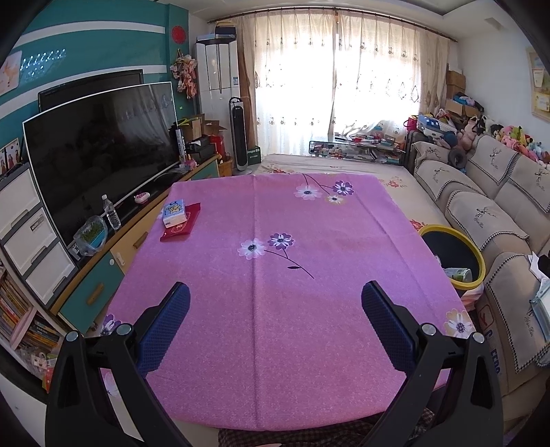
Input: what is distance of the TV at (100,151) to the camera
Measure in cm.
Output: 100.2
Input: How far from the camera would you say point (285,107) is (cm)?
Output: 249.2
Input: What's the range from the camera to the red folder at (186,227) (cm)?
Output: 42.1
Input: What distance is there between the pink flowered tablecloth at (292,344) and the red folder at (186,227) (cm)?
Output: 31.7
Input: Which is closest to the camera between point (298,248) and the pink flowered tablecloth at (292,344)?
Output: pink flowered tablecloth at (292,344)
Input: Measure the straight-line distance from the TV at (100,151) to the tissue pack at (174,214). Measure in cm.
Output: 121.3
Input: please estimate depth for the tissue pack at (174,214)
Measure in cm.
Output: 42.3
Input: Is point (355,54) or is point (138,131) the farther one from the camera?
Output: point (355,54)
